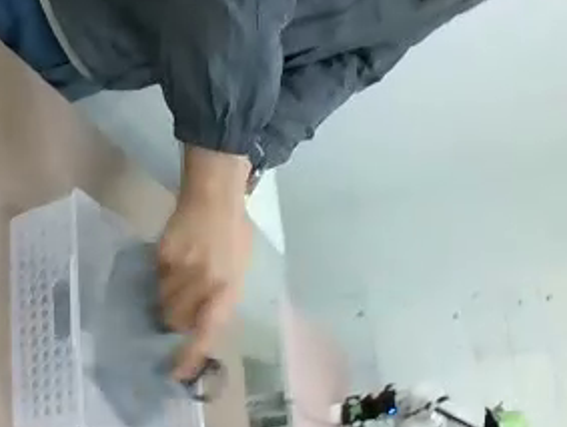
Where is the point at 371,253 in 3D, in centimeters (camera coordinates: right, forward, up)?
(43.0, 351.5, -19.4)

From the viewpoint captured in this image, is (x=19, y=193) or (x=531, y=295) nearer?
(x=19, y=193)

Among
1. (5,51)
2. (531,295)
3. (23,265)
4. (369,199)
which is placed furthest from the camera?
(369,199)

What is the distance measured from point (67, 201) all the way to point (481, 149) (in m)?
2.853

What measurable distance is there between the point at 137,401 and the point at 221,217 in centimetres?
20.2

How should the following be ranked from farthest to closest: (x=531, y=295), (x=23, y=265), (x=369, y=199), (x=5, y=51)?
(x=369, y=199)
(x=531, y=295)
(x=5, y=51)
(x=23, y=265)

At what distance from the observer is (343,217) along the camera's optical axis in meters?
3.609

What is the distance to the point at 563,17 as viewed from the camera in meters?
2.434

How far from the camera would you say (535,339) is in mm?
3173

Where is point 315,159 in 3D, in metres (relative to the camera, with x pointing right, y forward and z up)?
(0.149, 3.340, 0.249)

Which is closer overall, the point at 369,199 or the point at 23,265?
the point at 23,265

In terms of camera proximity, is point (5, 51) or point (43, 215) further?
point (5, 51)

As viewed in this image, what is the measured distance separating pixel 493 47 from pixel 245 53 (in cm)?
223.1

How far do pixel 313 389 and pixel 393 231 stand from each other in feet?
4.519

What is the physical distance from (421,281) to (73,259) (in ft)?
9.676

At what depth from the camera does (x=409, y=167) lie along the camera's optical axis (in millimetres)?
3389

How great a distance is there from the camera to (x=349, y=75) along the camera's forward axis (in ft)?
3.087

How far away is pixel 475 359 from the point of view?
3231mm

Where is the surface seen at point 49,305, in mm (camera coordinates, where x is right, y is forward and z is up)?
(-196, 585, -78)

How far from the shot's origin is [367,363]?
3.372 meters

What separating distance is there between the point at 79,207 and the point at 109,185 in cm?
22.6

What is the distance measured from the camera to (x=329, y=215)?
142.78 inches

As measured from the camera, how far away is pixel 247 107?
0.600 meters
